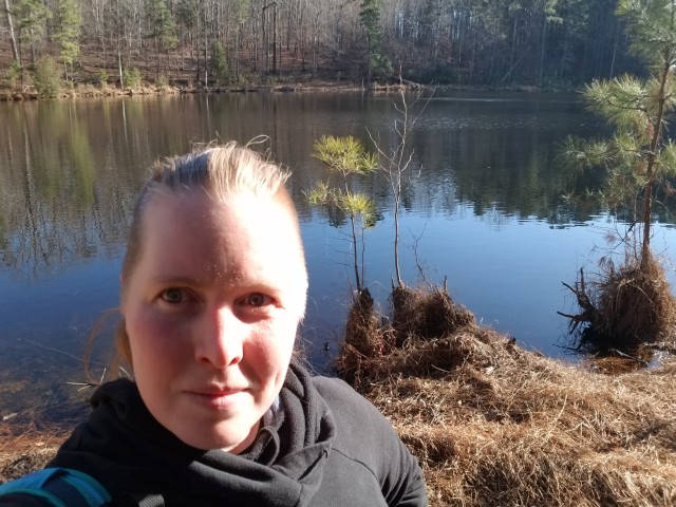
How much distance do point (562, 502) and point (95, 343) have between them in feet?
19.1

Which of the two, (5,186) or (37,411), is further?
(5,186)

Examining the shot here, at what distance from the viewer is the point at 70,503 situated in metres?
0.80

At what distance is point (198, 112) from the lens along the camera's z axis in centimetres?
3189

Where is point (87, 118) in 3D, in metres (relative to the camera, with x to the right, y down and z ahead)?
(-12.10, -6.50, 28.20)

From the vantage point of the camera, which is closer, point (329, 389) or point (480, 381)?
point (329, 389)

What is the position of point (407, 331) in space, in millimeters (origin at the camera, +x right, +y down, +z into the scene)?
(820, 920, 6930)

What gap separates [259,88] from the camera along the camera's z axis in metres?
50.2

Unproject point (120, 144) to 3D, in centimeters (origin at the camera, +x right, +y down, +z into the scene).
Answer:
(-792, -399, 2133)

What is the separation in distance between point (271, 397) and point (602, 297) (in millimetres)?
8072

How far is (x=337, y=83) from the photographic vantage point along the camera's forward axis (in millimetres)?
52969

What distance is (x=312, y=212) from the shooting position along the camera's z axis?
532 inches

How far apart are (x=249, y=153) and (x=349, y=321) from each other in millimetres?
5771

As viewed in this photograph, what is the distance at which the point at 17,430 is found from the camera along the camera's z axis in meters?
5.41

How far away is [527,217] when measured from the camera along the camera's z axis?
46.8ft

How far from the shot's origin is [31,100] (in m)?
36.3

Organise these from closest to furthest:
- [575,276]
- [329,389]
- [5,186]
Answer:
[329,389] → [575,276] → [5,186]

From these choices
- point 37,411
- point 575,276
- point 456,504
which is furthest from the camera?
point 575,276

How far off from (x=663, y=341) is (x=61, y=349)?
24.8ft

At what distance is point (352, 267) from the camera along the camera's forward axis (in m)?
10.1

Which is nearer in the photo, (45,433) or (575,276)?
(45,433)

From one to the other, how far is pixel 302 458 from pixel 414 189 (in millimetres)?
15399

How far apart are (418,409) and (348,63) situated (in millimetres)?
57136
